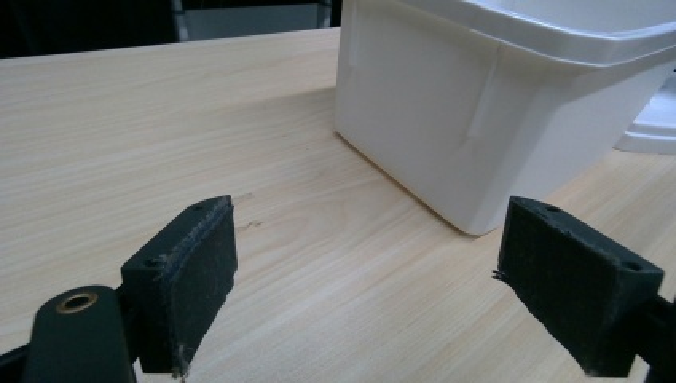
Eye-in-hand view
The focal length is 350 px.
Input: How far away does point (153, 165) sit from the point where this was shot?
Output: 25.4 cm.
Input: What's the depth to point (78, 232)?
Output: 20.3 cm.
Input: how far between point (539, 61) and point (78, 232)
Output: 26.2 cm.
Input: Work out how far point (501, 361) is from the camera's viewpoint.
Output: 16.9 cm.
Input: Based on this photo, what's the distance between point (228, 21) and point (58, 74)?
Output: 106.5 cm.
